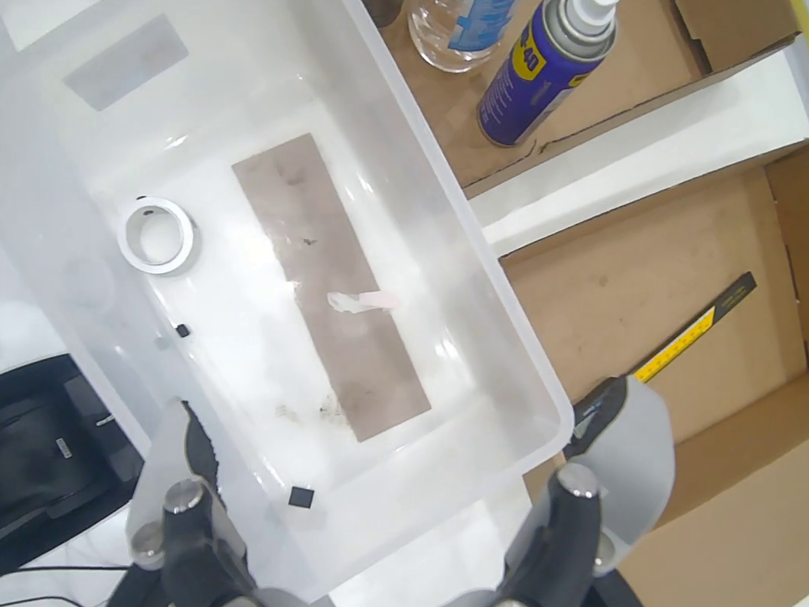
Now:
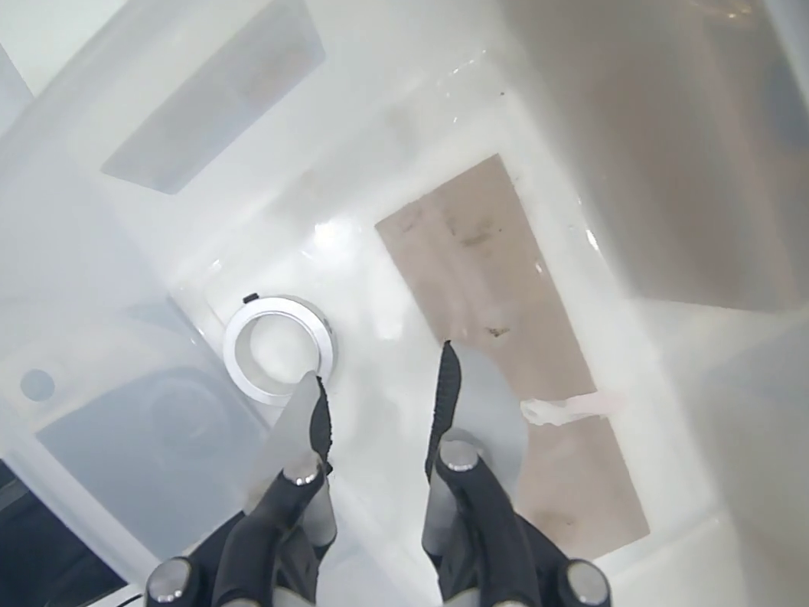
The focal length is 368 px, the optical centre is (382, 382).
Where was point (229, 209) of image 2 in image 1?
[136, 144]
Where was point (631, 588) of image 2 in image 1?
[424, 454]
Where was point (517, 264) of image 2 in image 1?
[322, 199]
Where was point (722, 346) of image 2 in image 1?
[429, 240]
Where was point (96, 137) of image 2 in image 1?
[63, 59]
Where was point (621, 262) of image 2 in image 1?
[387, 204]
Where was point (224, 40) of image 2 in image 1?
[129, 30]
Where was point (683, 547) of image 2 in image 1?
[459, 424]
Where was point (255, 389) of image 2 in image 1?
[136, 260]
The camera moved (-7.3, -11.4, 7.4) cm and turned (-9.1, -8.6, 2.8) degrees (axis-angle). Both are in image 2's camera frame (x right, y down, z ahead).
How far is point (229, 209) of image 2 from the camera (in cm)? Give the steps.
Same point in image 1: (136, 144)
Lens distortion: too large to triangulate
Depth by eye ≈ 15.4 cm
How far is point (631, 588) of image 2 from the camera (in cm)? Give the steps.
Same point in image 1: (424, 454)
Lens distortion: too large to triangulate
Depth by eye ≈ 21.6 cm
